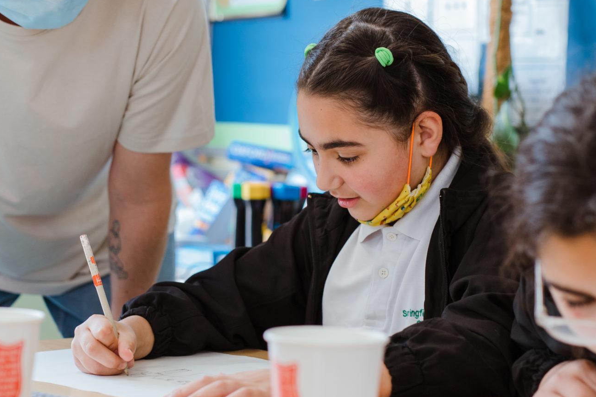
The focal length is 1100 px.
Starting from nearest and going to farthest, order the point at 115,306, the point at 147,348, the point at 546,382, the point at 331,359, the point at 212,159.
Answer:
the point at 331,359, the point at 546,382, the point at 147,348, the point at 115,306, the point at 212,159

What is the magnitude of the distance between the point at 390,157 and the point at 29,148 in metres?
0.66

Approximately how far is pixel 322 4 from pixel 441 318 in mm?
1636

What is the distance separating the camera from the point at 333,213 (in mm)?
1576

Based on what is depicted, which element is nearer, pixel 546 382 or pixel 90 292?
pixel 546 382

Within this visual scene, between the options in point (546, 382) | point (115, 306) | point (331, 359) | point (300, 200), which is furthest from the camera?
point (300, 200)

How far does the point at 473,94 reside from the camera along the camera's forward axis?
225 centimetres

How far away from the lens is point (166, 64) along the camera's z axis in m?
1.77

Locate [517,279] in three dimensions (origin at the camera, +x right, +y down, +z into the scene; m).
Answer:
(0.26, 0.10, 1.29)

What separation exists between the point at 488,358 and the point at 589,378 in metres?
0.16

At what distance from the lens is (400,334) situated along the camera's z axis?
4.02ft

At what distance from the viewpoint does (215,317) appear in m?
1.49

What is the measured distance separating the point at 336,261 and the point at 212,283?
7.1 inches

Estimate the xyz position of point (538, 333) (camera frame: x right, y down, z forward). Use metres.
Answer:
(0.25, 0.14, 1.15)

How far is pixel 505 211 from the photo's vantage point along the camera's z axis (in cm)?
110

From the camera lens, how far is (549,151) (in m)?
0.85

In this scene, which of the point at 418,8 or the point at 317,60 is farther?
the point at 418,8

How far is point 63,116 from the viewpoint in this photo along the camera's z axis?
5.89 ft

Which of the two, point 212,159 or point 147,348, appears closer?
point 147,348

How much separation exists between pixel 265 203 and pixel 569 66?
2.23 feet

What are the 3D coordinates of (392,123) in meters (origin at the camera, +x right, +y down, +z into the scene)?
(0.13, -0.10, 1.47)

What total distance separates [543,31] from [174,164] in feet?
3.92

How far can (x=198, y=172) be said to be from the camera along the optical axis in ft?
9.83
